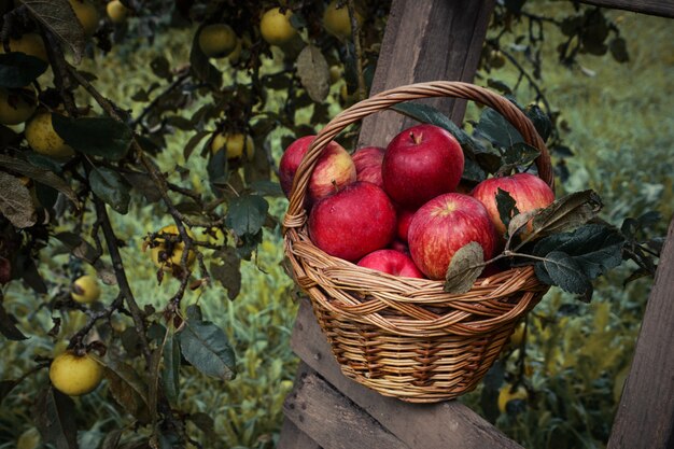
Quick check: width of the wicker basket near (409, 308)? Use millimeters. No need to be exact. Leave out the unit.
277
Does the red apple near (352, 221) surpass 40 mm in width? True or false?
True.
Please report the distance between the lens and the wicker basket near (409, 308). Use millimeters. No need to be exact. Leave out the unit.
940
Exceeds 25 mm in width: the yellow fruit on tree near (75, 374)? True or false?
True.
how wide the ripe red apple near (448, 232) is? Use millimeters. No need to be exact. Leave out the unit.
77
